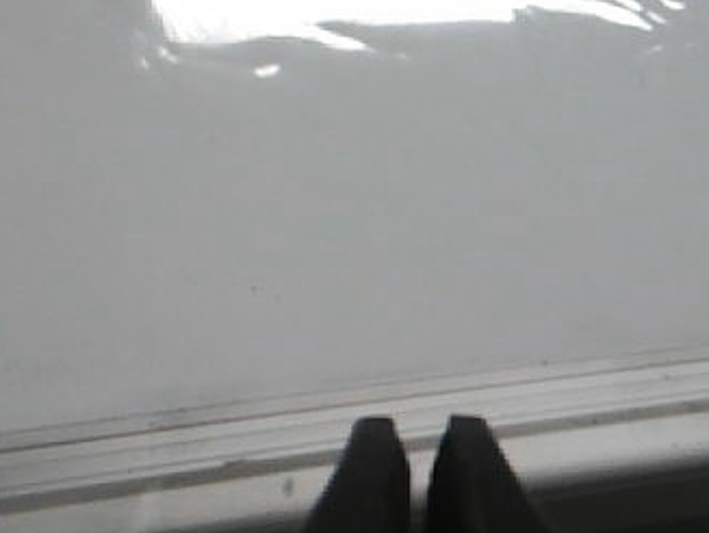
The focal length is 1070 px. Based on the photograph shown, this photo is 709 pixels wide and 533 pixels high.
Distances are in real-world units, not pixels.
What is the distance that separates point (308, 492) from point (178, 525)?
0.019m

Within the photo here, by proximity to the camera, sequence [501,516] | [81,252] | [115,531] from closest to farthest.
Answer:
[501,516], [115,531], [81,252]

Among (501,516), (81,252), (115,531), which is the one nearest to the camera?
(501,516)

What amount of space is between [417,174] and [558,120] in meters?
0.030

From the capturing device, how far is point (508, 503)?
9.3 centimetres

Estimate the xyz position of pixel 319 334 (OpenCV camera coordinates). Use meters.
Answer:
(-0.006, 0.012, 0.185)

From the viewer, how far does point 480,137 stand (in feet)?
0.648

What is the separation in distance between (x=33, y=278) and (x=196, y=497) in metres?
0.047

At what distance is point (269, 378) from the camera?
0.181m

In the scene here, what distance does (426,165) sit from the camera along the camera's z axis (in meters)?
0.194

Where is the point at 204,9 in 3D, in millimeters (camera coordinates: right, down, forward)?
(-27, -47, 196)

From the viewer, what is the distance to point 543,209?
0.644 feet

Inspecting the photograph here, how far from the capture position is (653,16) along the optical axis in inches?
8.20

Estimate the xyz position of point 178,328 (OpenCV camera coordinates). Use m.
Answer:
(-0.029, 0.010, 0.182)

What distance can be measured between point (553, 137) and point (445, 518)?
116mm

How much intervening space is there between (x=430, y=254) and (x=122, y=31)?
0.223 feet

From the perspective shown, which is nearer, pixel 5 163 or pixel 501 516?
pixel 501 516

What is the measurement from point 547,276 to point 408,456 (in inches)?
3.84

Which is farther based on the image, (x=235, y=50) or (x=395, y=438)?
(x=235, y=50)

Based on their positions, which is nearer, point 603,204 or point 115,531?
point 115,531

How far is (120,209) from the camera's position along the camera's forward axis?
185 mm

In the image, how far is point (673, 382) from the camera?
7.46 inches

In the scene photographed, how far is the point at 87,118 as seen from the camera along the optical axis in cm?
18.8
